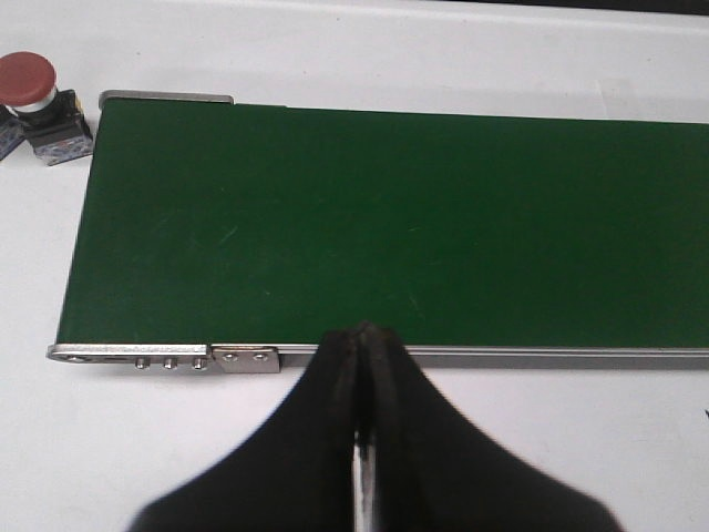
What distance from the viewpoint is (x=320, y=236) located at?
30.8 cm

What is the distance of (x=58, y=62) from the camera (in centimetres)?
41.8

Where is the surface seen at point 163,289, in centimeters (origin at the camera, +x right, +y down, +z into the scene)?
(-10.2, 2.6, 28.9)

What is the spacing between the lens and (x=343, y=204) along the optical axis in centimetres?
31.8

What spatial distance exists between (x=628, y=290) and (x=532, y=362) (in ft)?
0.270

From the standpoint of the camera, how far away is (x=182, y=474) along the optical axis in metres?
0.318

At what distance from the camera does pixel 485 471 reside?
66mm

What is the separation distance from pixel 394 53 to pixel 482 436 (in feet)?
1.363

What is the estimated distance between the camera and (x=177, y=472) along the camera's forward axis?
1.043ft

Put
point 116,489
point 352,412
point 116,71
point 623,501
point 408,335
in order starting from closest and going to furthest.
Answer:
point 352,412 → point 408,335 → point 116,489 → point 623,501 → point 116,71

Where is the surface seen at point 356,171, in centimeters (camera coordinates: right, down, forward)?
(0.0, -4.2, 32.7)

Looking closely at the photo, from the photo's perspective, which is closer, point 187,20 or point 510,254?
point 510,254

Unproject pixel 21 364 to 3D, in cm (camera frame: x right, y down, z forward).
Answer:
(-20.3, 7.4, 33.2)

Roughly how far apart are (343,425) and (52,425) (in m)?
0.302

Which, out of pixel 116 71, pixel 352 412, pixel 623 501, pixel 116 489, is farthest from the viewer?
pixel 116 71

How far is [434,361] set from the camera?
1.164 ft

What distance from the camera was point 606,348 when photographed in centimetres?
29.8

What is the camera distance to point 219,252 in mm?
300

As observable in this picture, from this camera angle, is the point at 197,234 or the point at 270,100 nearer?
the point at 197,234

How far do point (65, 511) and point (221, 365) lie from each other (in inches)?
4.52

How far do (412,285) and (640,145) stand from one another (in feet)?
0.591

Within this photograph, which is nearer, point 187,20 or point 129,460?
point 129,460

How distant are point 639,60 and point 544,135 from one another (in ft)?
0.640
